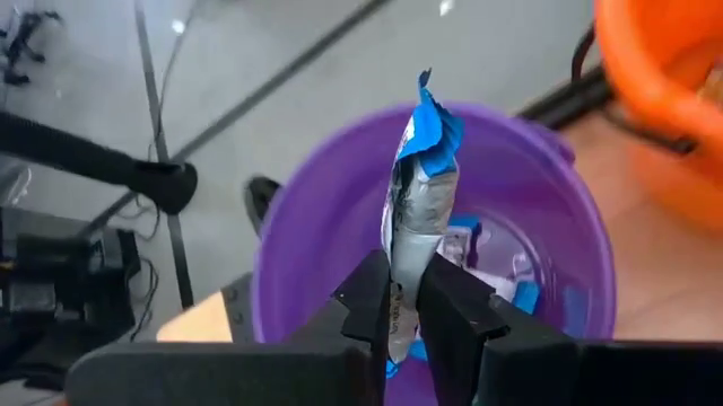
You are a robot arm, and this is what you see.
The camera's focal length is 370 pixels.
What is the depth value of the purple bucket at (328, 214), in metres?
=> The z-distance from the camera to the purple bucket at (328, 214) is 0.190 m.
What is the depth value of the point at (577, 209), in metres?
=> The z-distance from the camera to the point at (577, 209) is 0.129 m.
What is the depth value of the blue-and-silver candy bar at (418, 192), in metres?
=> The z-distance from the camera to the blue-and-silver candy bar at (418, 192) is 0.084 m.
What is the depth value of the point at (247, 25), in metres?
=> The z-distance from the camera to the point at (247, 25) is 1.800 m.
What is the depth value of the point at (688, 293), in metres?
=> The z-distance from the camera to the point at (688, 293) is 0.191 m.
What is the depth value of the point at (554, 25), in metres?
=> The z-distance from the camera to the point at (554, 25) is 1.108 m.
